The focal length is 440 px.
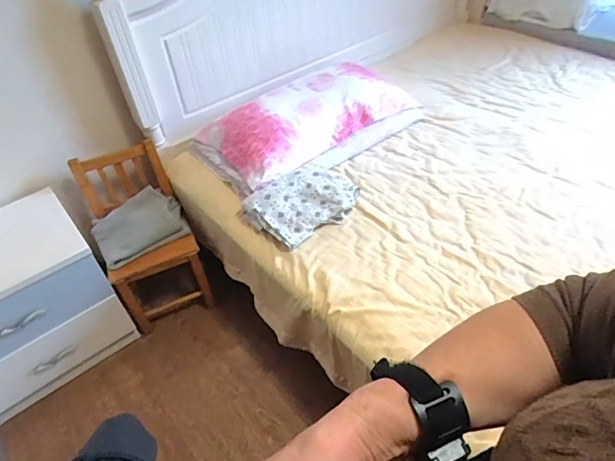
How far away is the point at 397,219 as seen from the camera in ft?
4.192

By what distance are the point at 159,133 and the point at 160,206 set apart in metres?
0.269

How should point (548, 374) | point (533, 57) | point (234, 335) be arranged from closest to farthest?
1. point (548, 374)
2. point (234, 335)
3. point (533, 57)

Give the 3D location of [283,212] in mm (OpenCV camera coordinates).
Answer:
(-67, -52, 1245)

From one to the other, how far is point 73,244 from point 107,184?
238 mm

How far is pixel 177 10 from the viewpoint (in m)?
1.402

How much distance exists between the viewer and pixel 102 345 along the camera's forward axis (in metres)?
1.405

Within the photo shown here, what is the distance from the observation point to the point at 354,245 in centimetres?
121.2

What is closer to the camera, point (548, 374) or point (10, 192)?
point (548, 374)

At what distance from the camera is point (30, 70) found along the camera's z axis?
1.341 metres

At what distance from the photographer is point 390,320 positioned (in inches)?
40.31

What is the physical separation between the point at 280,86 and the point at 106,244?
32.77 inches

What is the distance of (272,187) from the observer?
1.298m

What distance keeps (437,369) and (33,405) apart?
153.3 centimetres

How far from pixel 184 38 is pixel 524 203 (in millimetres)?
1198

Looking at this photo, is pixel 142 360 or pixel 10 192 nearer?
pixel 10 192

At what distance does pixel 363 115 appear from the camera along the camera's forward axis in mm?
1557

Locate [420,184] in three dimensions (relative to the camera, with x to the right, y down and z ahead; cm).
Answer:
(36.0, -14.7, 138.6)

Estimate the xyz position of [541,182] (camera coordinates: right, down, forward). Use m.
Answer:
(0.711, -0.144, 1.327)

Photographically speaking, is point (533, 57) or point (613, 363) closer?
point (613, 363)

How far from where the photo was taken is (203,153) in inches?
60.83

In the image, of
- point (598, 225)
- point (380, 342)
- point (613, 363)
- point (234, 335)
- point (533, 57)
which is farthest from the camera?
point (533, 57)

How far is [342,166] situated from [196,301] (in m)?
0.728
